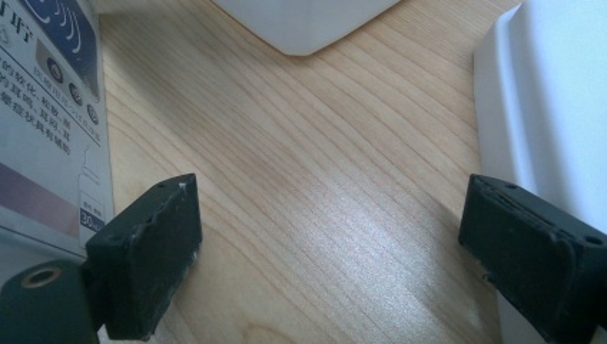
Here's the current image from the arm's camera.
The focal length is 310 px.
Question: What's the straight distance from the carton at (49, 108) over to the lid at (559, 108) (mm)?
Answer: roughly 149 mm

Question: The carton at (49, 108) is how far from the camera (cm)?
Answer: roughly 8.7 cm

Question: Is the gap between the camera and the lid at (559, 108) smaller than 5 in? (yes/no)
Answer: yes

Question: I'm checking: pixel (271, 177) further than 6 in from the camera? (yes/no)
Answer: no

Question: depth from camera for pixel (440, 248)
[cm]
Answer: roughly 10.1 cm

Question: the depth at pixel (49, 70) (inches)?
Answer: roughly 3.7 in

